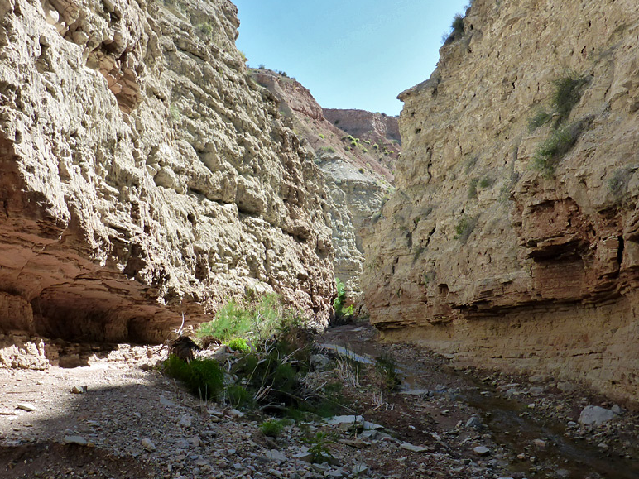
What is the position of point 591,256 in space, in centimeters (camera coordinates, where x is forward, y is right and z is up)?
(910, 513, -32)

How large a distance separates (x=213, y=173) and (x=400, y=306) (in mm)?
8436

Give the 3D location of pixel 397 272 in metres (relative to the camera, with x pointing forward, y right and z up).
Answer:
(18.65, 2.98, -1.23)

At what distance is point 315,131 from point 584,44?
46.2m

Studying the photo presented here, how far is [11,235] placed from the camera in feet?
20.9

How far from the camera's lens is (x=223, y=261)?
16.7 m

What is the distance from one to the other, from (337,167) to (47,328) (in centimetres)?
4183

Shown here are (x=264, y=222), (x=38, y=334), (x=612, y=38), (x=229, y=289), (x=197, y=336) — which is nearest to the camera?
(x=38, y=334)

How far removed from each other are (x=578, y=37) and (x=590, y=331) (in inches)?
287

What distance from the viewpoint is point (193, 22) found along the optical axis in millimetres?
21469

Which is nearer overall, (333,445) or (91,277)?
(333,445)

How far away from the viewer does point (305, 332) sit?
561 inches

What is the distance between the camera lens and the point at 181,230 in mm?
13052

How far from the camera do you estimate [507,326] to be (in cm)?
1251

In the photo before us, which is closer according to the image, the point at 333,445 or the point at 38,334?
the point at 333,445

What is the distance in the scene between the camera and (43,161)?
658cm

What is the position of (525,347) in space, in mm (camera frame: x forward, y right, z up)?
(11595, 4854, -2536)

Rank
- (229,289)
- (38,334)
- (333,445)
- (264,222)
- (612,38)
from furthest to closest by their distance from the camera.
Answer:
1. (264,222)
2. (229,289)
3. (612,38)
4. (38,334)
5. (333,445)

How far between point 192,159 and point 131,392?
10728mm

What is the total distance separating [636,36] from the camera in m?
8.83

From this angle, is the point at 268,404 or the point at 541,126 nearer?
the point at 268,404

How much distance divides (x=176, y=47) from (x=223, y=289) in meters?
9.82

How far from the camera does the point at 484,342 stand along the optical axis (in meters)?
13.5
